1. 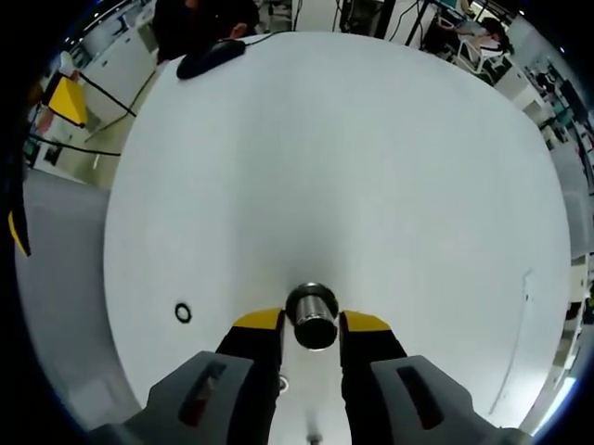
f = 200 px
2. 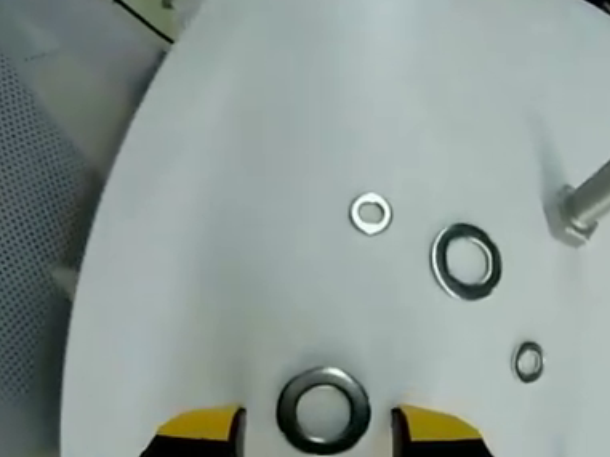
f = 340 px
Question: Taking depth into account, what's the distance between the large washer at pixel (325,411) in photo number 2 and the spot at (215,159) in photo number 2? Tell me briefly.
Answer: Roughly 122 millimetres.

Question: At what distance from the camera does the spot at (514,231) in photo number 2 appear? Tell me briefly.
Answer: Roughly 139 millimetres from the viewpoint.

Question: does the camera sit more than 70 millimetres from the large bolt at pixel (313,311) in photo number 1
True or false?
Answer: True.

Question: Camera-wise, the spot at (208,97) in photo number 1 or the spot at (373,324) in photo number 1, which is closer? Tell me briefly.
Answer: The spot at (373,324) in photo number 1 is the nearer one.

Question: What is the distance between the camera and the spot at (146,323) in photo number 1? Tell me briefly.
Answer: 131 millimetres or so.

